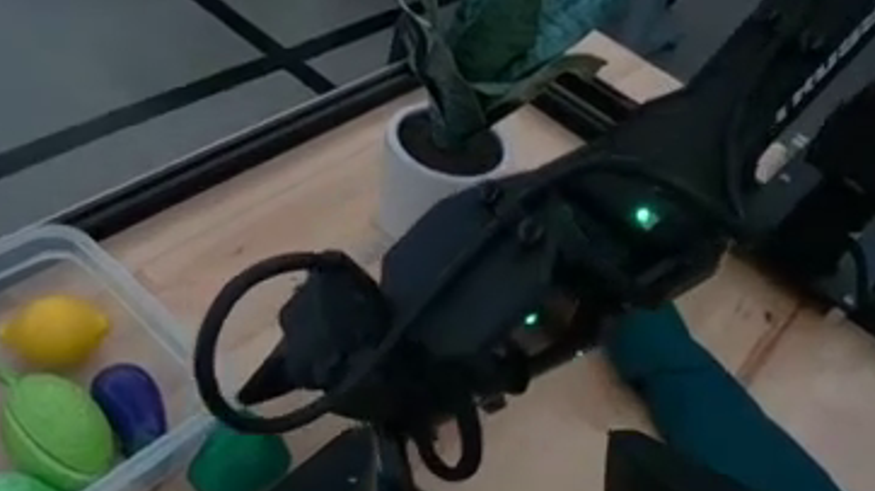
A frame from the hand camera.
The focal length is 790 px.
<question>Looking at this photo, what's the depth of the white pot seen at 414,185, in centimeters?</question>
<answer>In camera coordinates, the white pot seen at 414,185 has a depth of 57.2 cm.</answer>
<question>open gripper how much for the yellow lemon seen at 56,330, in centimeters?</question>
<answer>For the yellow lemon seen at 56,330, the width is 4.5 cm.</answer>
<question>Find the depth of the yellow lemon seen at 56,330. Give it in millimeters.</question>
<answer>The distance from the camera to the yellow lemon seen at 56,330 is 455 mm.</answer>
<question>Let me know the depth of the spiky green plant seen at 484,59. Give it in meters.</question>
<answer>From where the picture was taken, the spiky green plant seen at 484,59 is about 0.509 m away.</answer>
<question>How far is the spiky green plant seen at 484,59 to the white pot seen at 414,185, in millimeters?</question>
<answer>Measured in 3D, the distance from the spiky green plant seen at 484,59 to the white pot seen at 414,185 is 105 mm.</answer>
